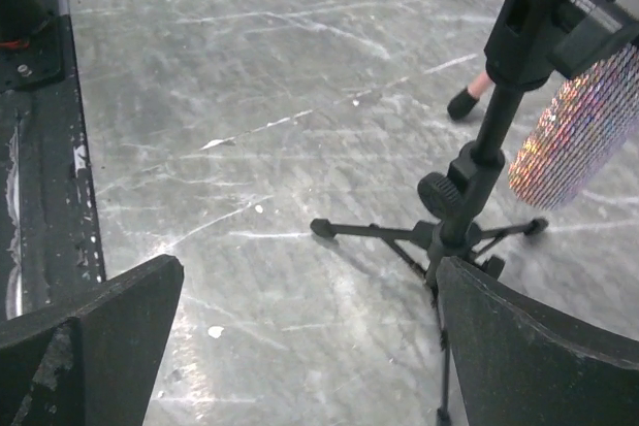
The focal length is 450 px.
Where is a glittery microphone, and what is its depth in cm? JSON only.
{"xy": [605, 101], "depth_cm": 18.7}
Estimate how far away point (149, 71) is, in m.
0.48
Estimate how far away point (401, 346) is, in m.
0.31
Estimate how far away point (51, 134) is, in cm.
43.9
